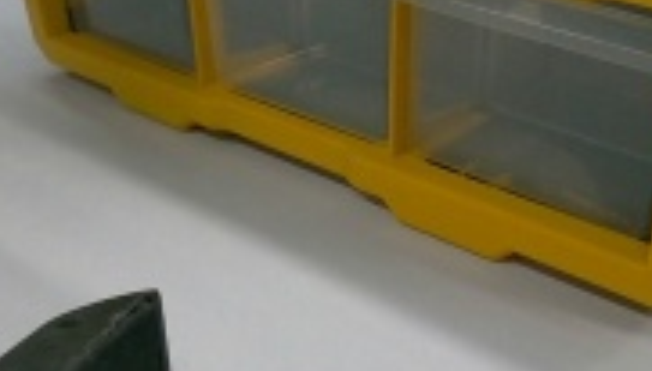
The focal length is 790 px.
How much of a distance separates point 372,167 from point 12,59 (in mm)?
287

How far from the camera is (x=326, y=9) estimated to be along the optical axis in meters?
0.341

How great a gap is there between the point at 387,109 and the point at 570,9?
0.344ft

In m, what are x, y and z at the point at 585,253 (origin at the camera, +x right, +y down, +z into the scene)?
(0.093, 0.024, 0.269)

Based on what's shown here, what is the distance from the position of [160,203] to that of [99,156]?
0.194ft

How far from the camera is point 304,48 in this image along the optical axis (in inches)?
14.20

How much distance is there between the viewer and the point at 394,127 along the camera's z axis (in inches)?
12.82

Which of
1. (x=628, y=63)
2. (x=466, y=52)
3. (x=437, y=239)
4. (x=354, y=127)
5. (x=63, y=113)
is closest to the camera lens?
(x=628, y=63)

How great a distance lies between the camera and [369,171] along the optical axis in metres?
0.334

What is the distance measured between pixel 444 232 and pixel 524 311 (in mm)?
54

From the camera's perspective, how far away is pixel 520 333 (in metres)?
0.261

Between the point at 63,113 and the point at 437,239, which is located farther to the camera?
the point at 63,113

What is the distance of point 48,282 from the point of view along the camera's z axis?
11.97 inches

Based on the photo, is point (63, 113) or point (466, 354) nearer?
point (466, 354)

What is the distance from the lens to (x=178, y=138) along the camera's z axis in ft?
1.352

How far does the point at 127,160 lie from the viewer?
1.284 ft

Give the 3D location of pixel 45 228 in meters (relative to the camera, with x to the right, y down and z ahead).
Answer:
(-0.110, 0.019, 0.338)

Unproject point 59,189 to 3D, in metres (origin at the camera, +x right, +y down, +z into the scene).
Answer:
(-0.113, 0.003, 0.369)

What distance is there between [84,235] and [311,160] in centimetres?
9.9

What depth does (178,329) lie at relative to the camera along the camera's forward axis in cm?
27.5

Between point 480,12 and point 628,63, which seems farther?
point 480,12

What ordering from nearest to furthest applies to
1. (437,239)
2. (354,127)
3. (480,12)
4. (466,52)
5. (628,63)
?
(628,63)
(480,12)
(466,52)
(437,239)
(354,127)

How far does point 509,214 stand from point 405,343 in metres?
0.067
